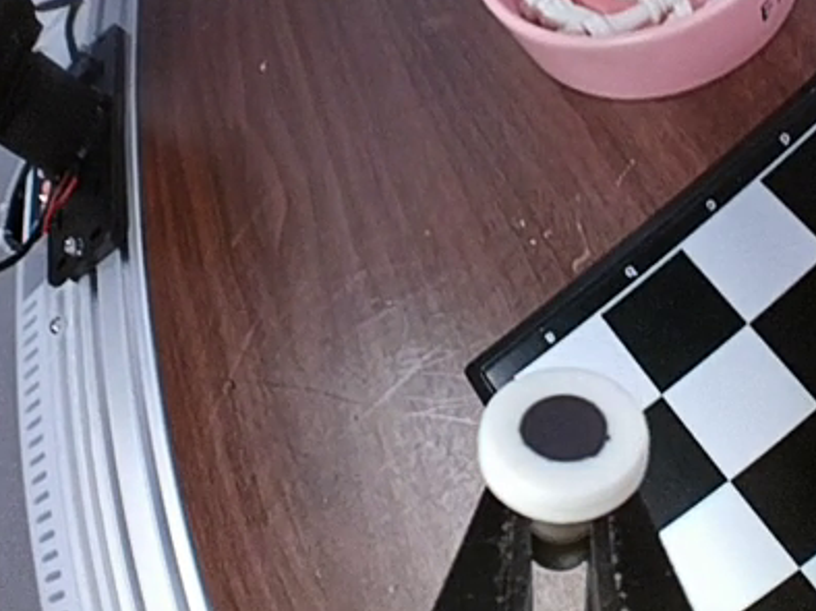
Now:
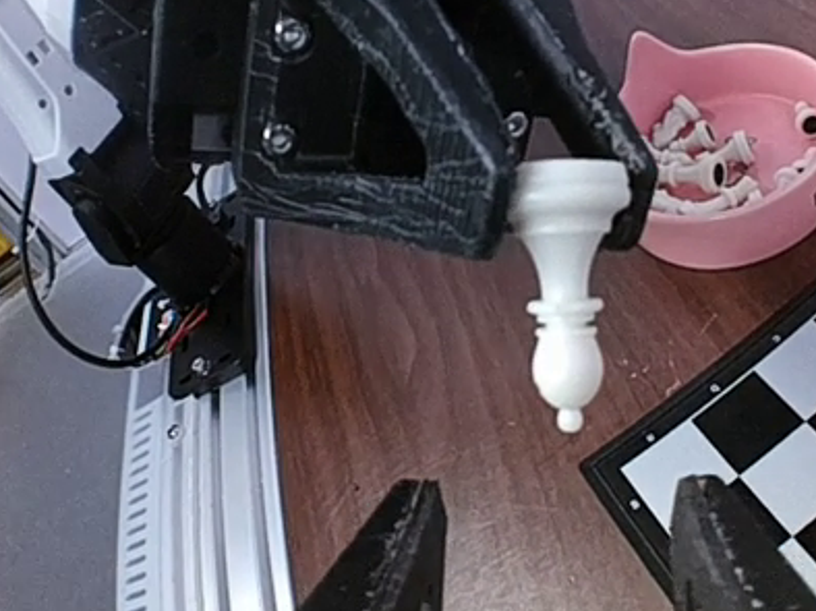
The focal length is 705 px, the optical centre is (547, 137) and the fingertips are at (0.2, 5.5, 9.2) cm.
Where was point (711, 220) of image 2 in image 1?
[627, 40]
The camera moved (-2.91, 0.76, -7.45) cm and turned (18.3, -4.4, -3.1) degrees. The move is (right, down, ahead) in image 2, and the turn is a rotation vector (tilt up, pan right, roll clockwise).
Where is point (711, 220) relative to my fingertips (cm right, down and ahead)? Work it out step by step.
Match in image 1: (627, 40)
Lens distortion: small
Corrected for the turn = (627, 40) rotated by (-18.3, 4.4, 3.1) degrees = (683, 274)
Parallax in y = 274 - 220 = 54 px
Pixels from centre = 274 - 137 = 137 px
Depth = (focal length * move down - pixels from centre * move ahead) / parallax = (705 * 0.76 - 137 * (-7.45)) / 54 = (535.8 - (-1020.65)) / 54 = 1556.45 / 54 = 28.8 cm
Right of the camera ≈ 6.9 cm
Down from the camera ≈ 3.5 cm
Offset = (right, down, depth) - fingertips = (6.9, 3.5, 28.8) - (0.2, 5.5, 9.2) = (6.7, -2.0, 19.6) cm
Is that point where the fingertips would close? no
